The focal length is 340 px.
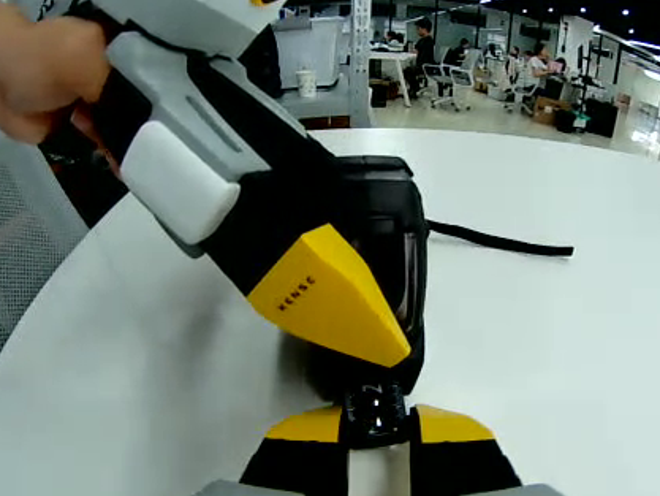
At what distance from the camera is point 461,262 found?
0.211 metres

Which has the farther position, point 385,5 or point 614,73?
point 385,5

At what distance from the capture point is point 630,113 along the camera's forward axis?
3.161 meters

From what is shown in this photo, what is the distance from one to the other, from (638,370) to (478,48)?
5.984 meters

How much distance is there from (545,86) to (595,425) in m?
5.006

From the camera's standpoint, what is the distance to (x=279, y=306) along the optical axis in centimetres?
9.4

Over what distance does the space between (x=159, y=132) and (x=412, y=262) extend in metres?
0.089

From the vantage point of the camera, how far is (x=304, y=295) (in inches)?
3.66

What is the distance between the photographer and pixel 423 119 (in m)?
3.423

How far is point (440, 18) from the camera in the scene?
14.957 feet

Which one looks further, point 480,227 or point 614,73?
point 614,73

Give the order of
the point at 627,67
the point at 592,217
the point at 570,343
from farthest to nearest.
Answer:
1. the point at 627,67
2. the point at 592,217
3. the point at 570,343

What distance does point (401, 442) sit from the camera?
0.106 m

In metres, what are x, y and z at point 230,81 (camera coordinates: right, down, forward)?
(-0.040, -0.062, 0.112)

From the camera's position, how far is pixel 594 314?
0.515 feet

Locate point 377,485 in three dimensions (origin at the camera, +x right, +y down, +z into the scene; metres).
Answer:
(0.014, 0.090, 0.103)

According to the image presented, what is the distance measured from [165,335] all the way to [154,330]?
1.0 centimetres

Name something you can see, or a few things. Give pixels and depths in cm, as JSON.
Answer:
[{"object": "end hook", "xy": [374, 408], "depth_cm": 11.1}]
